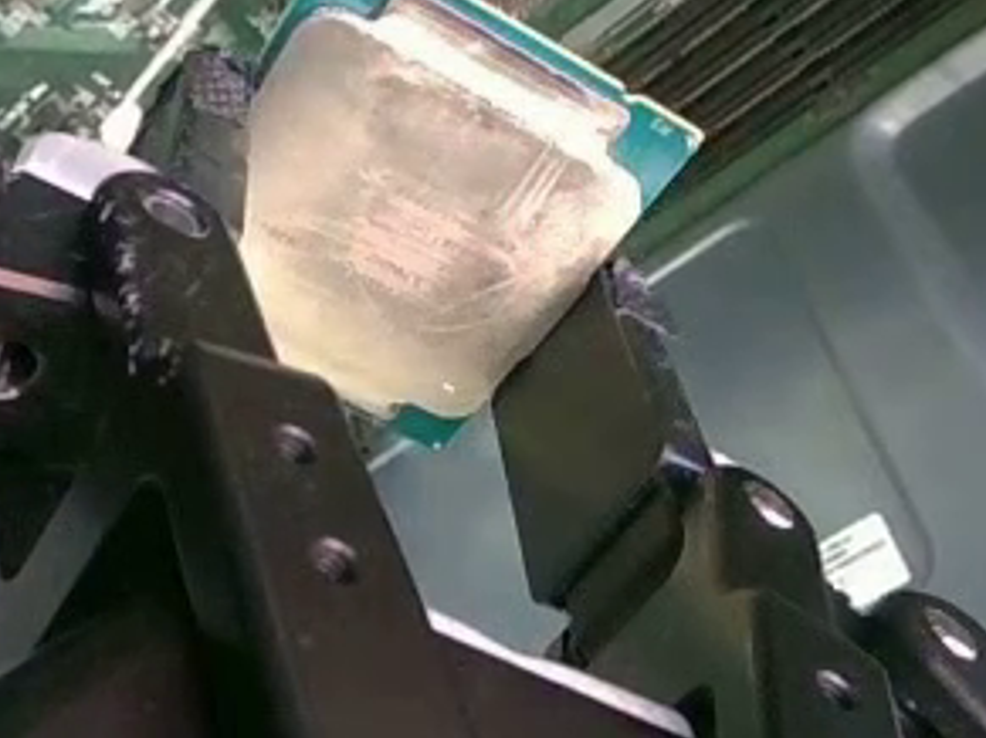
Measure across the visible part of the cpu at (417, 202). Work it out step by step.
Actual size ≈ 4.2 cm
Edges: (250, 102), (576, 297)
Apparent size = sqrt((576 - 250)^2 + (297 - 102)^2) = 380 px
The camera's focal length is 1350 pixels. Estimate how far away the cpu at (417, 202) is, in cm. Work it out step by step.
Depth = focal length * actual size / apparent size = 1350 * 4.2 / 380 = 14.9 cm
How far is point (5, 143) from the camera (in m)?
0.30
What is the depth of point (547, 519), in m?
0.14
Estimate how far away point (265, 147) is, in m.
0.14
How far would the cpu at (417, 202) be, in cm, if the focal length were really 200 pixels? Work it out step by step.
Depth = focal length * actual size / apparent size = 200 * 4.2 / 380 = 2.2 cm
